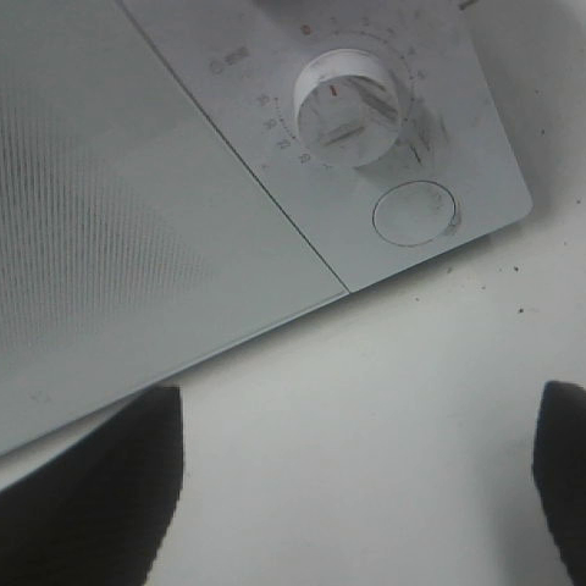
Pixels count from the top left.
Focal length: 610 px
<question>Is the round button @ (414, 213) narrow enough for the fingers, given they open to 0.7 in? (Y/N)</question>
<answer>N.</answer>
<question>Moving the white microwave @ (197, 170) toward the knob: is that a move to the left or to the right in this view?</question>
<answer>Right.</answer>
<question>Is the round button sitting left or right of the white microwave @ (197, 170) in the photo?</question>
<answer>Right.</answer>
